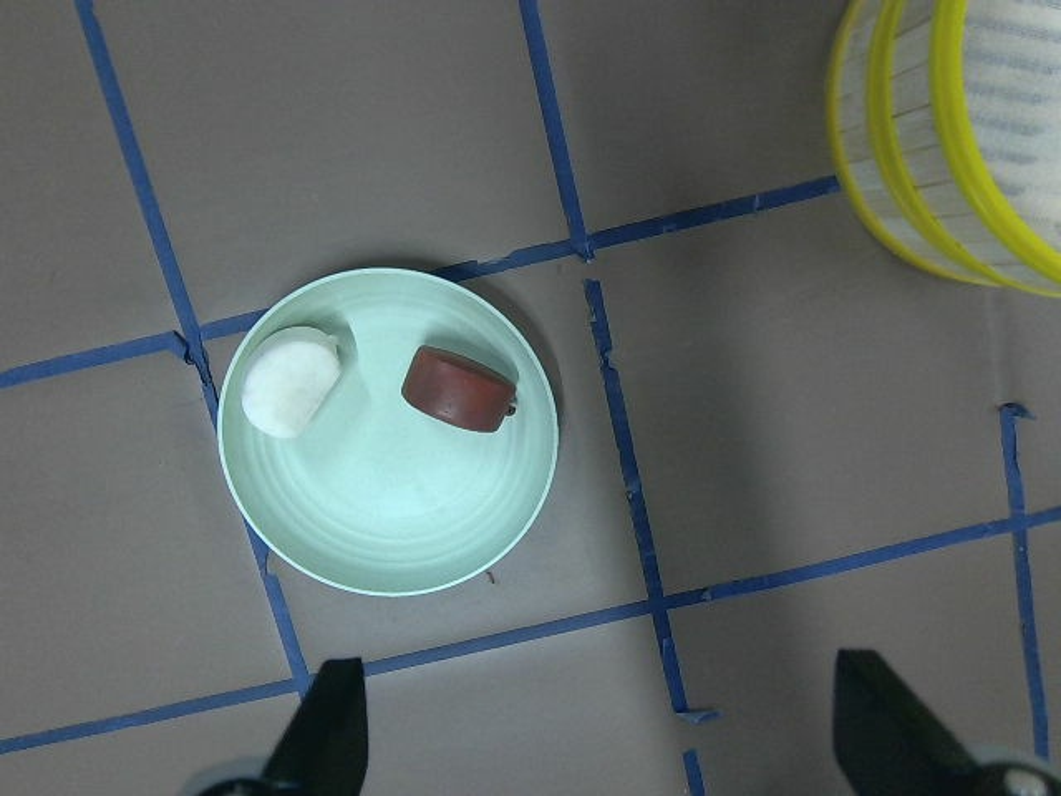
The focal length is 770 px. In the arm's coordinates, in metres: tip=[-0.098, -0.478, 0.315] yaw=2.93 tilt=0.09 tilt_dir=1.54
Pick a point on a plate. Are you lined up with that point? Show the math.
Plate: pixel (392, 501)
Where the gripper would land: (547, 398)
Offset right in the image ≈ -0.099 m
Offset up in the image ≈ -0.070 m
Image right, in the arm's axes = (cos(yaw), sin(yaw)) = (cos(2.93), sin(2.93)) = (-0.978, 0.210)
Image up, in the arm's axes = (-sin(yaw), cos(yaw)) = (-0.210, -0.978)
Move = offset right × image right + offset up × image up = -0.099 × (-0.978, 0.210) + (-0.070) × (-0.210, -0.978) = (0.112, 0.048) m
New position = tip + move = (-0.098, -0.478) + (0.112, 0.048) = (0.014, -0.430) m
Length of the move = √(0.112² + 0.048²) = 0.122 m
Lined up (within 0.02 m)? 0.122 ≥ 0.02, so no
